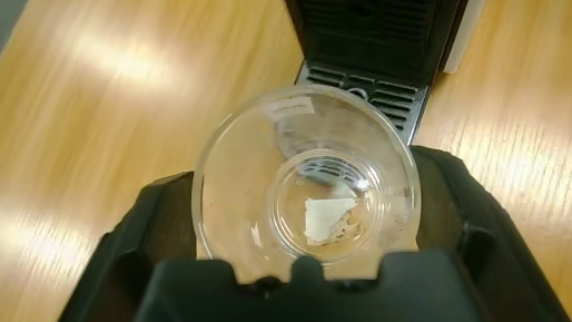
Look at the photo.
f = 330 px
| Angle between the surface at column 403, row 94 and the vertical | 85 deg |
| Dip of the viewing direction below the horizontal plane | 67 deg |
